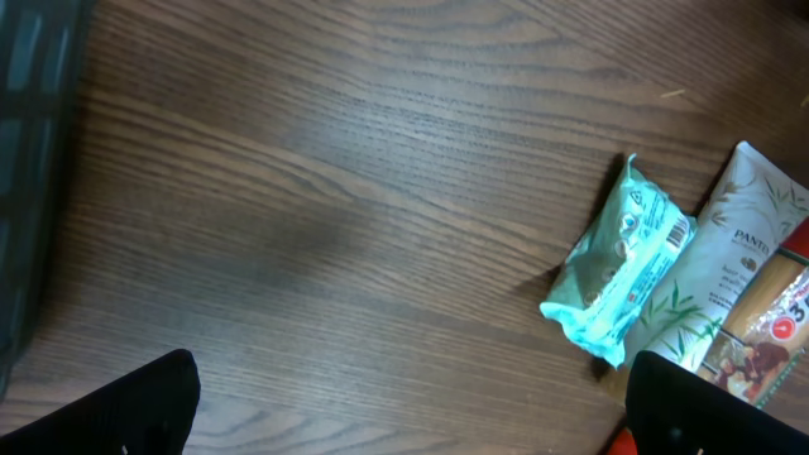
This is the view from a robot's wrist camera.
- the green packet at [636, 239] side relative to gripper (left/right): right
- the cream tube at [756, 207] left-right offset relative to the gripper: right 248 mm
- end effector to the cream tube at [756, 207] axial: 194 mm
- the green packet at [636, 239] ahead of fingertips along the gripper's axis: 161 mm
